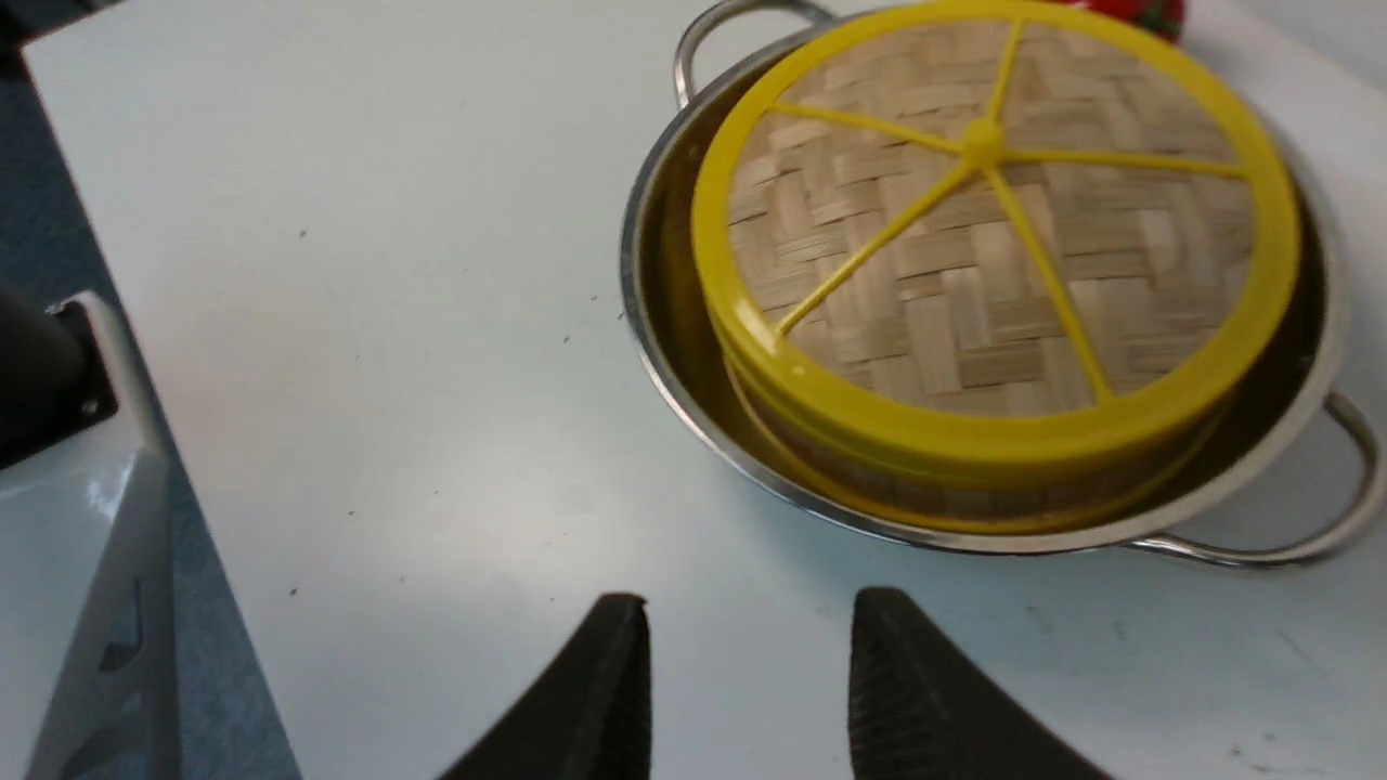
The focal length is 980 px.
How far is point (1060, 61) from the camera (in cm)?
41.2
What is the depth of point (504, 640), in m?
0.412
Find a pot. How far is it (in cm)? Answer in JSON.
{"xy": [1269, 415], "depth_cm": 35.3}
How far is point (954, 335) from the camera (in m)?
0.353
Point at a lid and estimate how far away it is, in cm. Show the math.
Position in the image: (999, 234)
Edge pixels: (705, 288), (1291, 190)
Size in pixels = √((1291 - 705)² + (288 - 190)²) = 594 px
Actual size ≈ 22.0 cm
Distance from the camera = focal length × actual size / size in pixels = 980 × 22.0 / 594 = 36.3 cm
